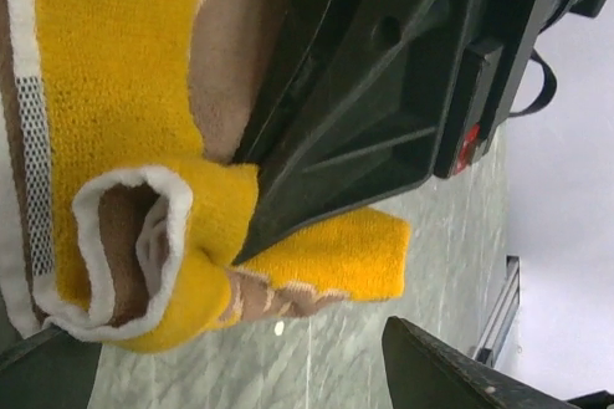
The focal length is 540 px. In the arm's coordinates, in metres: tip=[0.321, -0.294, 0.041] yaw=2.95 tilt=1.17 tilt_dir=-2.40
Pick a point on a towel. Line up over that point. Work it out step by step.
Towel: pixel (112, 100)
Spot straight below the gripper: (205, 322)
Gap right in the image ~ -0.026 m
Gap up in the image ~ 0.060 m
Image right, in the arm's axes = (cos(yaw), sin(yaw)) = (cos(2.95), sin(2.95)) = (-0.982, 0.190)
Image up, in the arm's axes = (-sin(yaw), cos(yaw)) = (-0.190, -0.982)
Move = gap right * image right + gap up * image up = -0.026 * (-0.982, 0.190) + 0.060 * (-0.190, -0.982) = (0.014, -0.064) m
New position = tip + move = (0.321, -0.294) + (0.014, -0.064) = (0.335, -0.358) m
Distance to move = sqrt(0.014**2 + (-0.064)**2) = 0.066 m
Already lined up (within 0.02 m)? 0.066 >= 0.02, so no
